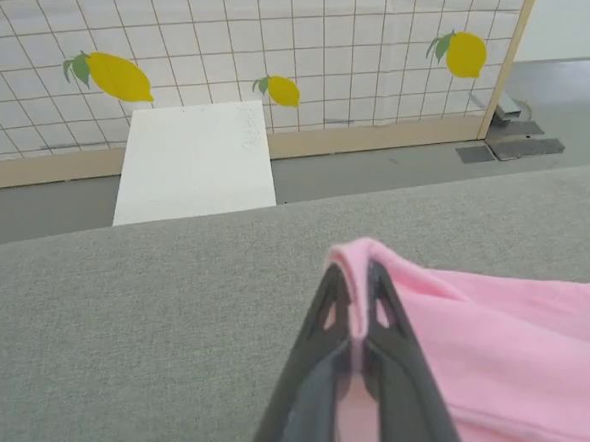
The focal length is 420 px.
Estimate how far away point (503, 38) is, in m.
0.732
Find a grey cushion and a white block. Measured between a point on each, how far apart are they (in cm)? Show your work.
Grey cushion: pixel (39, 378), depth ≈ 21.3 cm
White block: pixel (197, 160), depth ≈ 63.7 cm
Gap across the image ≈ 21.0 cm
Depth gap = 63.7 − 21.3 = 42.4 cm
Total distance = √(gap across the image² + depth gap²) = √(21.0² + 42.4²) = 47.3 cm
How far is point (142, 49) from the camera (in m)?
0.622
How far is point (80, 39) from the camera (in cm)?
59.2
